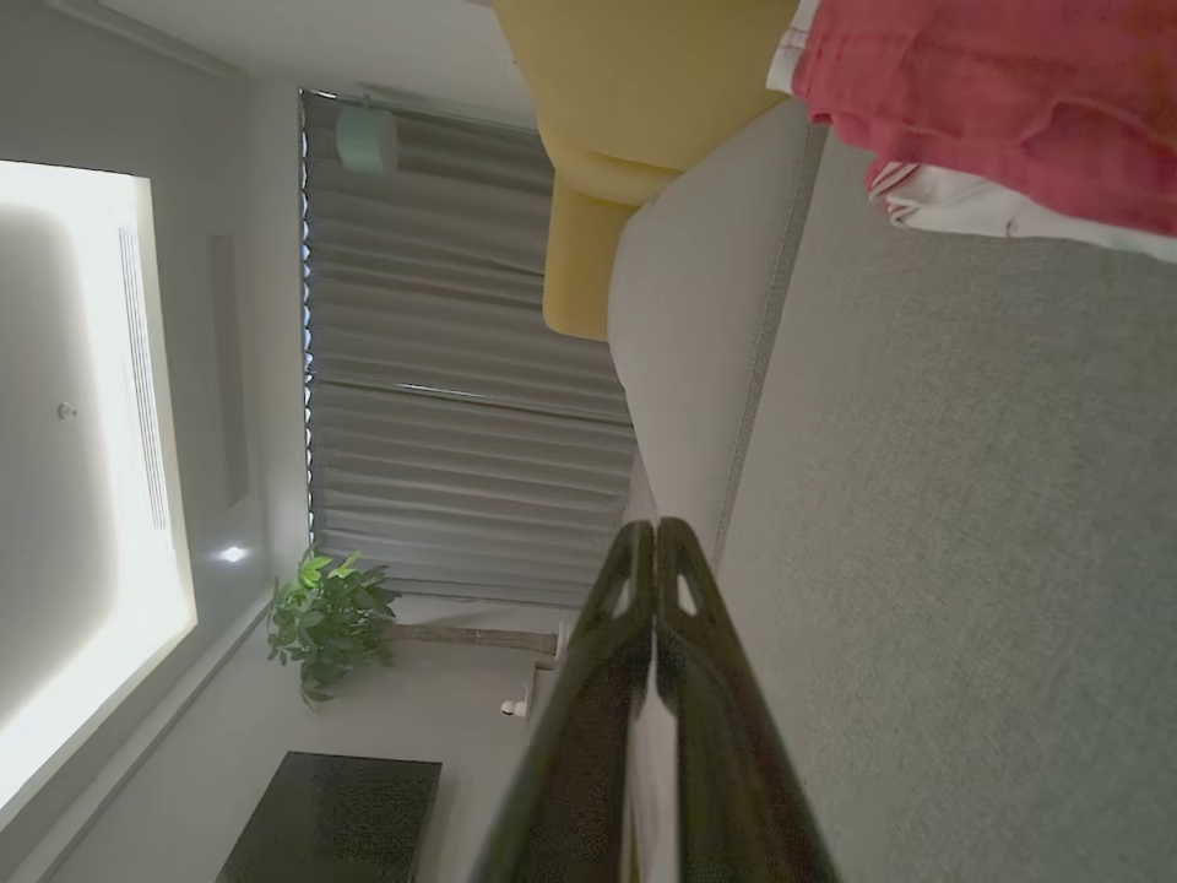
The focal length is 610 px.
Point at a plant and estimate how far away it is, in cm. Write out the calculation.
Position in the image: (334, 602)
Edge pixels: (268, 655), (383, 587)
Apparent size = √((383 − 268)² + (655 − 587)²) = 134 px
Actual size ≈ 69.7 cm
Depth = focal length × actual size / apparent size = 610 × 69.7 / 134 = 317.3 cm
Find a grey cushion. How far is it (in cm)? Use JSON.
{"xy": [1074, 574], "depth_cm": 14.7}
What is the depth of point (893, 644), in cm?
21.1
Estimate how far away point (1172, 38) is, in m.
0.086
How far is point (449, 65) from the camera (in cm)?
207.3
